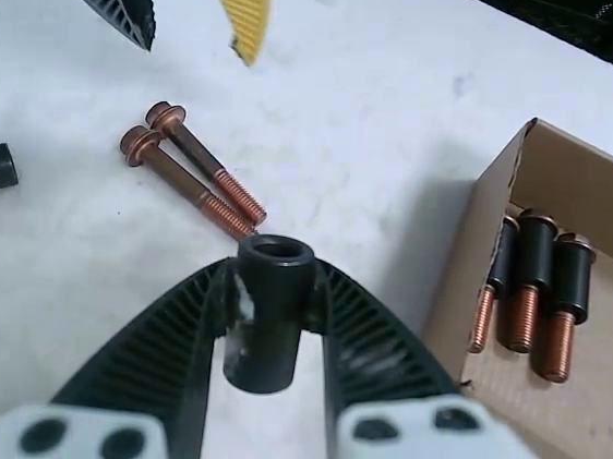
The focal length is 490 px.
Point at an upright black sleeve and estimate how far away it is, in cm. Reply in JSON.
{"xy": [267, 317], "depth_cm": 12.2}
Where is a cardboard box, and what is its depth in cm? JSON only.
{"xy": [501, 190], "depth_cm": 21.6}
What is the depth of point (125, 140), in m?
0.219
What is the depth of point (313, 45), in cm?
31.7
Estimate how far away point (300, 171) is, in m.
0.250
